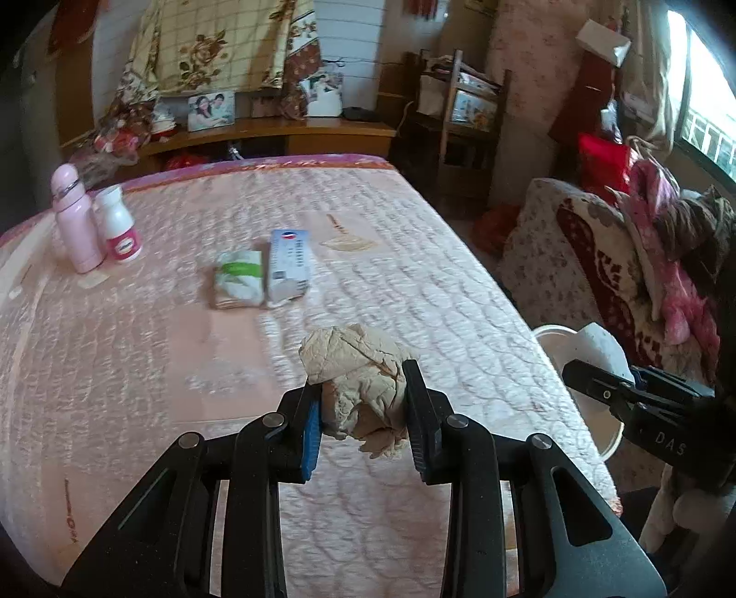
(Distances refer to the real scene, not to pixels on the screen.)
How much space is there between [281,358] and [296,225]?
0.226 m

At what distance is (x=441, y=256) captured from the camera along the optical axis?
1.252 ft

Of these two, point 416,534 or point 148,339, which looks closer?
point 416,534

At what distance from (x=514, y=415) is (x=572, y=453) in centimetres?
8.1

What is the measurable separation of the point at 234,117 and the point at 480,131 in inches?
50.33

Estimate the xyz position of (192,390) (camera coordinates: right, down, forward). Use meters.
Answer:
(-0.144, 0.075, 0.199)

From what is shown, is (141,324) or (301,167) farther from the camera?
(301,167)

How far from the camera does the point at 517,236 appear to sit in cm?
90.9

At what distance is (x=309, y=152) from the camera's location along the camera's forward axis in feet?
4.041

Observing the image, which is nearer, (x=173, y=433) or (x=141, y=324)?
(x=173, y=433)

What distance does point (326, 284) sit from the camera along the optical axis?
311 millimetres

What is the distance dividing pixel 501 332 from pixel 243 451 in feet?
0.977

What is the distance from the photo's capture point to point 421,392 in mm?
90

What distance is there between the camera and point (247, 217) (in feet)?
1.303

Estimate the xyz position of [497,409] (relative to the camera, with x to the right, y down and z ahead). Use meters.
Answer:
(0.121, 0.098, 0.222)

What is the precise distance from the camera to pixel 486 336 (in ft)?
0.936

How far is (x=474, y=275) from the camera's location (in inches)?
14.14
